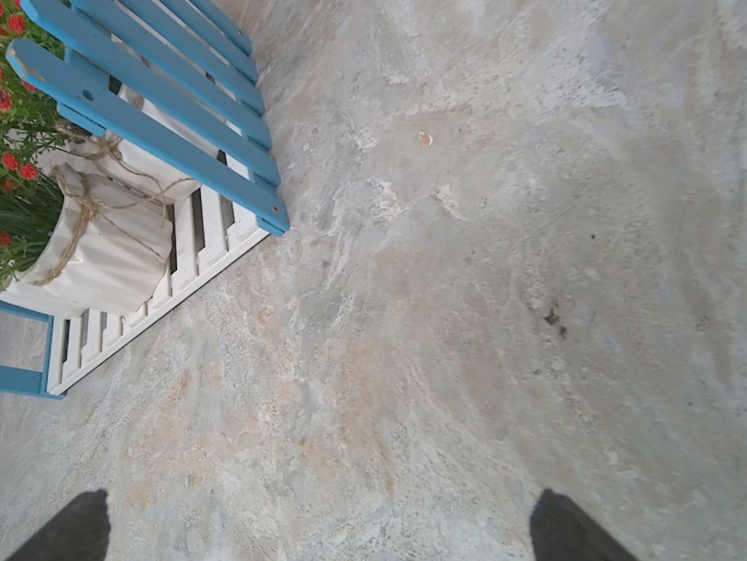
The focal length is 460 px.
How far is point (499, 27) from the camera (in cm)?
25.4
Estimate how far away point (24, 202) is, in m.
0.300
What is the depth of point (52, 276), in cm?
31.2
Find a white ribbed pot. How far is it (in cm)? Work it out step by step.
Position in the image: (100, 267)
Edges: (51, 237), (159, 280)
Size in pixels = √((159 − 51)² + (280 − 237)²) = 116 px
Actual size ≈ 7.9 cm
Distance = focal length × actual size ÷ size in pixels = 460 × 7.9 ÷ 116 = 31.3 cm
